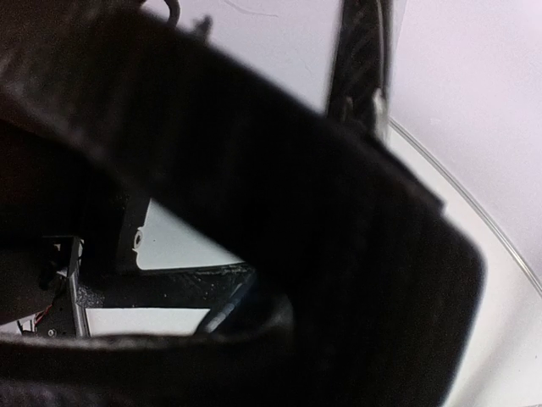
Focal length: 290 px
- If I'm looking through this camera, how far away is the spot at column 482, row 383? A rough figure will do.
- 28 cm.
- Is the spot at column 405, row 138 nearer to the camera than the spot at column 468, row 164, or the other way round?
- The spot at column 468, row 164.
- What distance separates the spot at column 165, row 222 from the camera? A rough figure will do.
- 47 cm.
